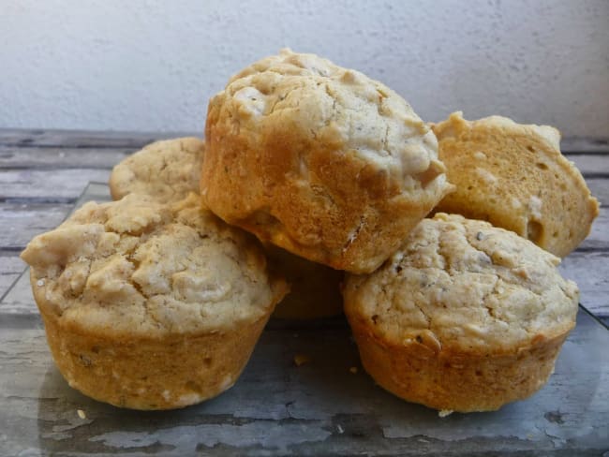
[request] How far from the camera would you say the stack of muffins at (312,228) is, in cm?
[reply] 26.6 cm.
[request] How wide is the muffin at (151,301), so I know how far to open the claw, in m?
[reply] 0.070 m.
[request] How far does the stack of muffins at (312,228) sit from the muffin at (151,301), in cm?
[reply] 5.1 cm.
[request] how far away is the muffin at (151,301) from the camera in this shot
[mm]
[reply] 271 mm.
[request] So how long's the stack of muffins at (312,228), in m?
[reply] 0.165 m.
